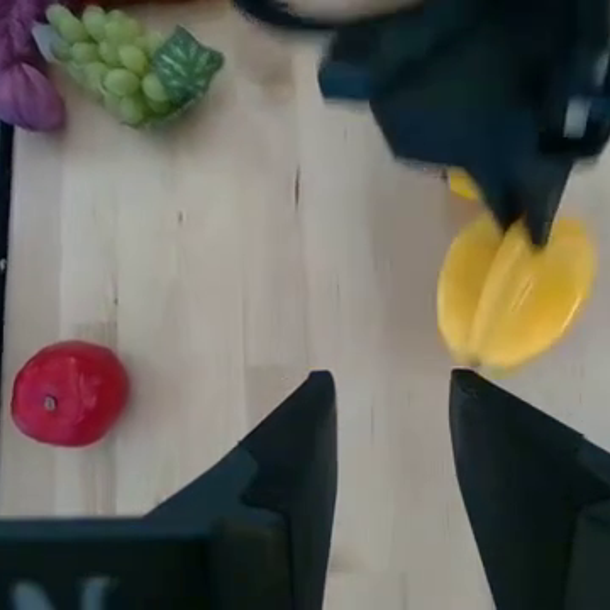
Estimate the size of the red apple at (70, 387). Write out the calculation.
Real size ~ 6.4 cm
Opposite edges: (70, 341), (70, 446)
Size in the image = 446 - 341 = 105 px
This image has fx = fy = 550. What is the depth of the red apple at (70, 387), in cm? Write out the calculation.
Depth = focal length * real size / size in the image = 550 * 6.4 / 105 = 33.5 cm
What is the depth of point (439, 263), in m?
0.358
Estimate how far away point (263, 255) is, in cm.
38.0
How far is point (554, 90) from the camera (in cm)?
19.9
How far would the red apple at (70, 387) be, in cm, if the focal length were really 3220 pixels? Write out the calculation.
Depth = focal length * real size / size in the image = 3220 * 6.4 / 105 = 196.3 cm
